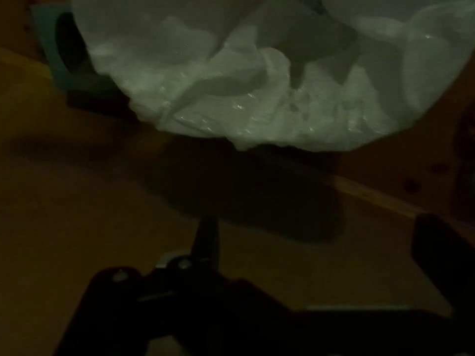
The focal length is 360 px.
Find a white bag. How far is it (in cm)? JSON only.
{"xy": [247, 93], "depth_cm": 29.3}
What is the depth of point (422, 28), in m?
0.233
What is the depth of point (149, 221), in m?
0.423
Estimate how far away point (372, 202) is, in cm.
60.9
